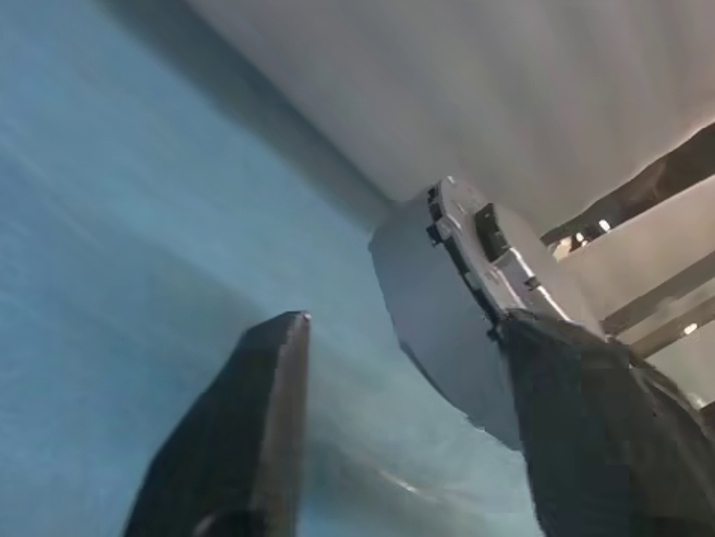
the surface at (188, 349) depth from viewpoint (cm)	21.9
which nearer the surface at (5, 321) or the surface at (288, 161)	surface at (5, 321)
far object the surface at (48, 444) vs the surface at (371, 512)	surface at (371, 512)
